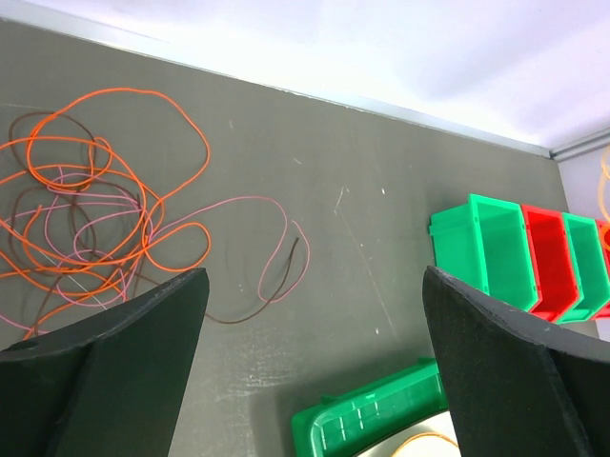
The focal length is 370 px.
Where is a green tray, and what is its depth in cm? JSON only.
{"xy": [479, 237], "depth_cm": 47.4}
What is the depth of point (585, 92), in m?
0.616
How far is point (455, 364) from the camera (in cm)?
11.3
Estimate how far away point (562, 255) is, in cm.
59.3
